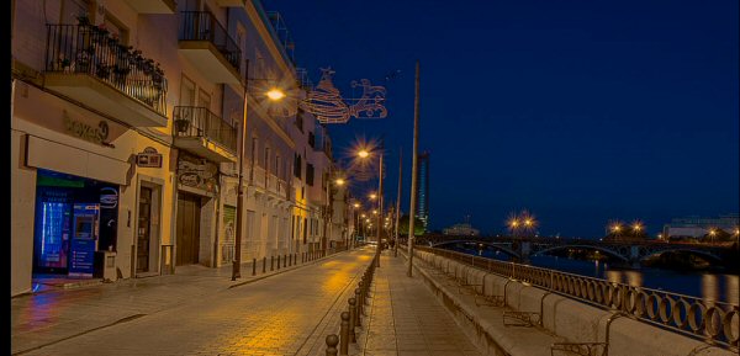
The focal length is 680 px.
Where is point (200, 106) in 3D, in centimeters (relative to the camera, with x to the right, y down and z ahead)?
(-659, -278, 2625)

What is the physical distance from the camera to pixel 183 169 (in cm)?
2502

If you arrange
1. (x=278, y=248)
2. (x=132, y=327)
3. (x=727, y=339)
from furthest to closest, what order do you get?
(x=278, y=248)
(x=132, y=327)
(x=727, y=339)

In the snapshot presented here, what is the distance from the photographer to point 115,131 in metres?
19.1

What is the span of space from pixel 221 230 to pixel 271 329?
18.6 metres

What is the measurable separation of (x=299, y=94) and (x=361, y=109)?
11974mm

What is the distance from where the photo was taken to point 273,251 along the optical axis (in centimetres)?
4428

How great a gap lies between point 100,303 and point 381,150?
33837 millimetres

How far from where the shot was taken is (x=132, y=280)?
67.1 ft

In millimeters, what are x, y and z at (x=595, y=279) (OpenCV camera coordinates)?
(2673, 1201, 8023)

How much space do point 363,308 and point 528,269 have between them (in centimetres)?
467

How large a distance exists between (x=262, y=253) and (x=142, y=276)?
65.1 ft

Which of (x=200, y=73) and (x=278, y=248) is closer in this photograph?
(x=200, y=73)

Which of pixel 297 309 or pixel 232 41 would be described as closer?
pixel 297 309

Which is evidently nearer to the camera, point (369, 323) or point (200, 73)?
point (369, 323)

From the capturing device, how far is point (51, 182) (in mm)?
18906

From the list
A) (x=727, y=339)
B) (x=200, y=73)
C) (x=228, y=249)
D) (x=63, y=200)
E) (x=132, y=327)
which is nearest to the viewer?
(x=727, y=339)

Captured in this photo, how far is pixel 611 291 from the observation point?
741cm

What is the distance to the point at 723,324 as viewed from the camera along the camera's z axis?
5.21 metres

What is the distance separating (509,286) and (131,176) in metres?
12.7

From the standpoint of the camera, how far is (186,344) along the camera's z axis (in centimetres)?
1061

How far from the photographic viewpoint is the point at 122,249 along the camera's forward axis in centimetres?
2016

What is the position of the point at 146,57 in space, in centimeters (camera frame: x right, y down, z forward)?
(-704, -380, 2123)
